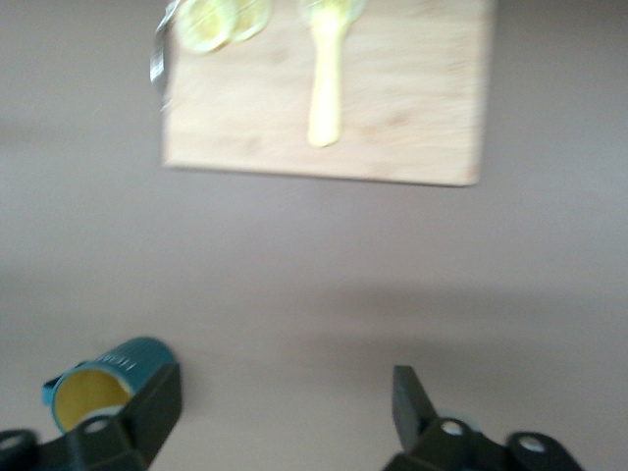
(1) Say the depth of the spot at pixel (47, 243). Use centimetres. Format: JSON
Solution: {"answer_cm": 44.1}
(2) More than 26 centimetres between the camera and the spot at pixel (368, 283)? Format: JSON
Solution: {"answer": true}
(3) how far away is the spot at pixel (527, 274) from the camera in this shot
Use centimetres. Format: JSON
Solution: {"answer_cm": 40.8}
(4) Work out how far the spot at pixel (266, 333) is from the camera's viewpoint. Use centimetres. Format: JSON
Solution: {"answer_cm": 43.0}
(5) How far does the spot at pixel (422, 342) lie from the point of view of this shot? Use centimetres. Format: JSON
Solution: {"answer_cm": 41.9}
